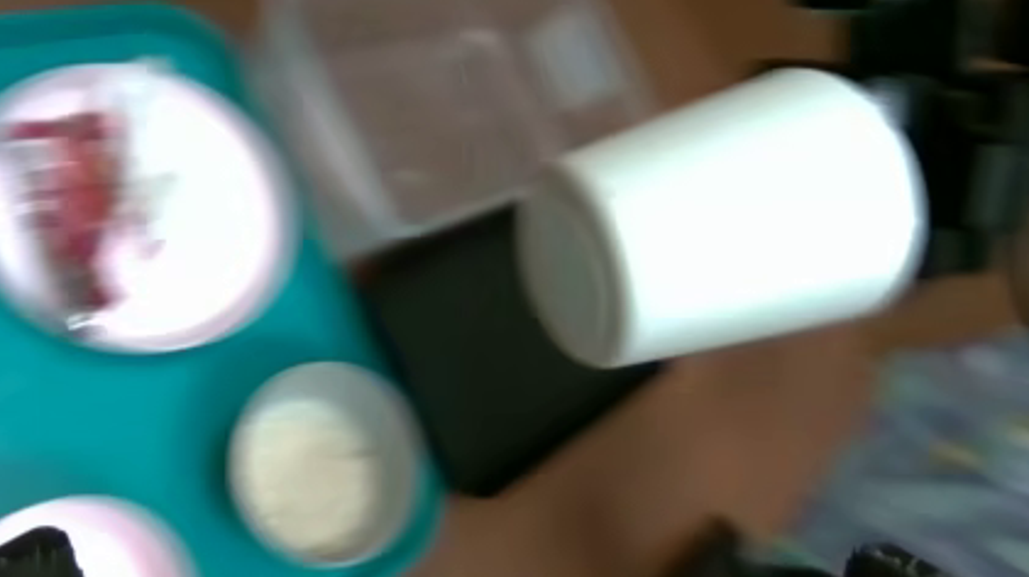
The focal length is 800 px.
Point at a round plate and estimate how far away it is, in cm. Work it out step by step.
Location: (184, 260)
Opposite edges: (124, 64), (124, 350)
Apparent size = 350 − 64 = 286 px
True size ≈ 17.9 cm
Depth = focal length × true size / apparent size = 800 × 17.9 / 286 = 50.1 cm
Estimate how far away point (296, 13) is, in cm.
53.0
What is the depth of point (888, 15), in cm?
26.6
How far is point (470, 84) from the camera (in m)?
0.709
